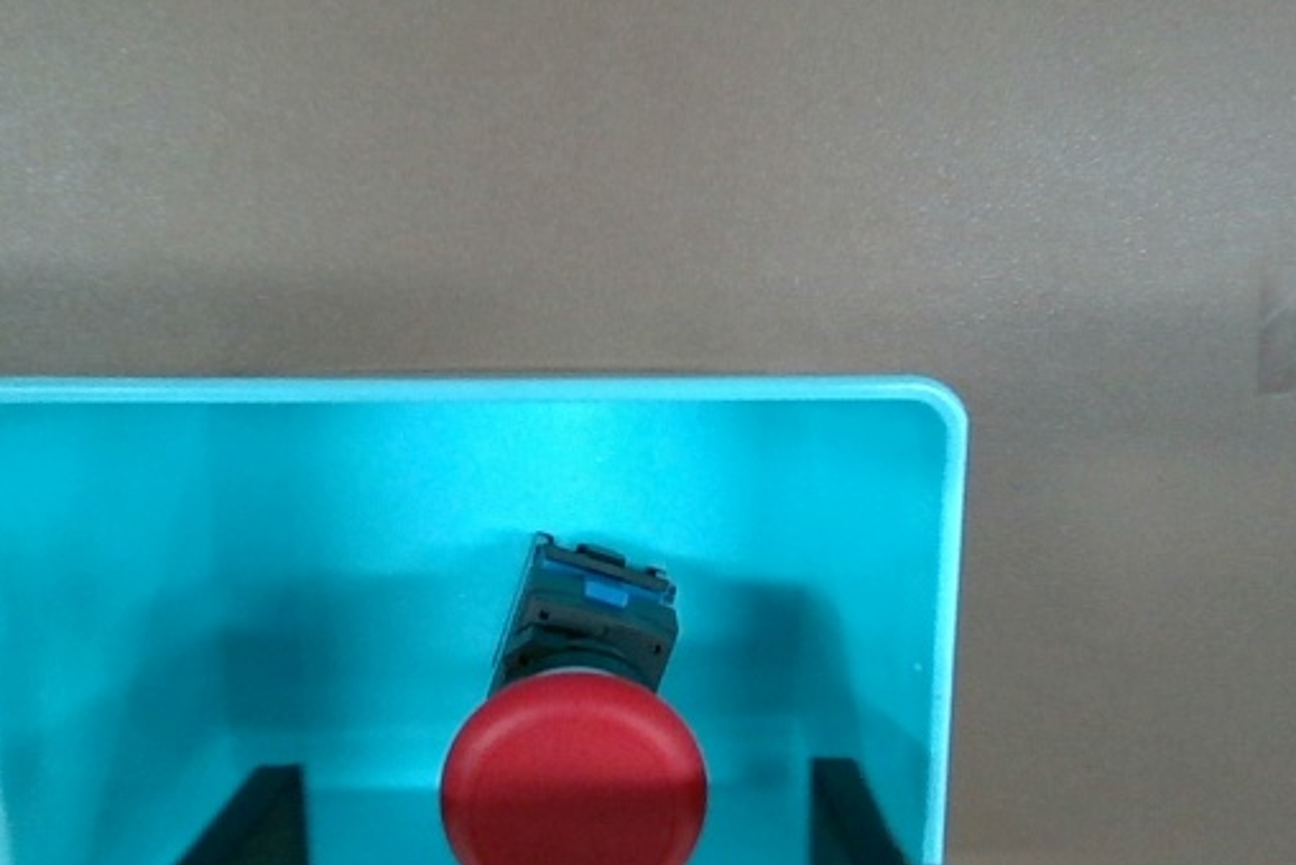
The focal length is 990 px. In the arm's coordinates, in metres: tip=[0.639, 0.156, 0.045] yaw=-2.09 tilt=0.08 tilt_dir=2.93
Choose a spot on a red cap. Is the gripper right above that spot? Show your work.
Red cap: pixel (572, 792)
Where the gripper would land: (560, 795)
Offset right in the image ≈ 0.003 m
Offset up in the image ≈ 0.015 m
Image right, in the arm's axes = (cos(yaw), sin(yaw)) = (cos(-2.09), sin(-2.09)) = (-0.496, -0.868)
Image up, in the arm's axes = (-sin(yaw), cos(yaw)) = (0.868, -0.496)
Move = offset right × image right + offset up × image up = 0.003 × (-0.496, -0.868) + 0.015 × (0.868, -0.496) = (0.012, -0.010) m
Target = tip + move = (0.639, 0.156) + (0.012, -0.010) = (0.651, 0.146) m
Distance to move = √(0.012² + (-0.010)²) = 0.016 m
Lined up (within 0.02 m)? 0.016 < 0.02, so yes
